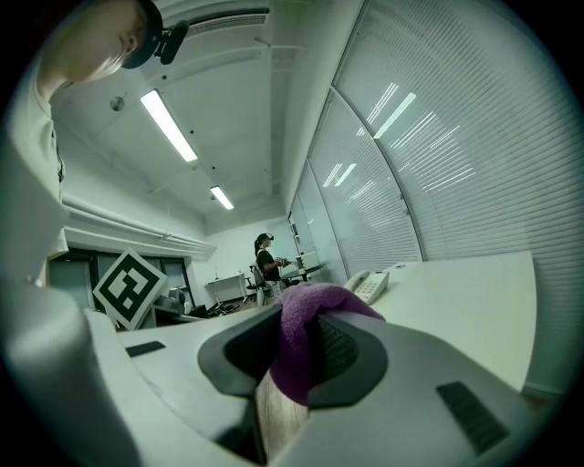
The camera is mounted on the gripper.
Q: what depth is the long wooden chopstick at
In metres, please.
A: Not visible.
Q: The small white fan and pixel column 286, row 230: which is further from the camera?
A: No small white fan visible.
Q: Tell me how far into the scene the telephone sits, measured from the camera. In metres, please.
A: About 0.55 metres.
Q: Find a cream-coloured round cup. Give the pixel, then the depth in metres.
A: Not in view.
